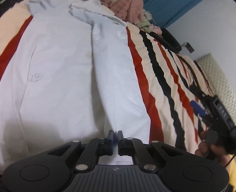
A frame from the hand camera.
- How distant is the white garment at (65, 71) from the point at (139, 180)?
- 0.247m
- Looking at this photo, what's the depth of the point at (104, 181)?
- 0.048m
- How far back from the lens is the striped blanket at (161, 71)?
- 0.645m
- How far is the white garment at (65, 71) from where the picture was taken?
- 0.236m
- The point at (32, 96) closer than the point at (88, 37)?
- yes
